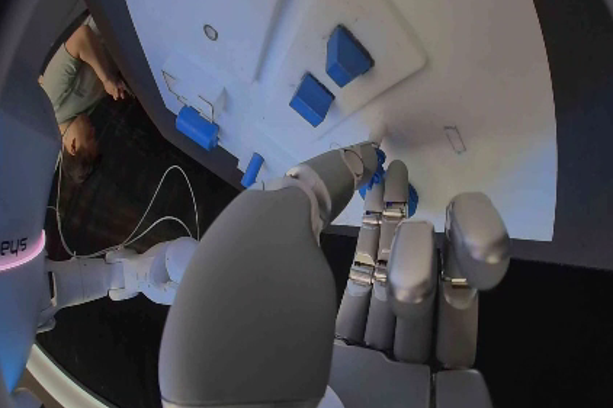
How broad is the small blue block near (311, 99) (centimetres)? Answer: Close to 2.1 cm.
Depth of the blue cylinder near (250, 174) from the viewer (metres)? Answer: The depth is 0.244 m.
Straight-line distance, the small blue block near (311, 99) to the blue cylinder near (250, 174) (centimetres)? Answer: Just about 16.3 cm.
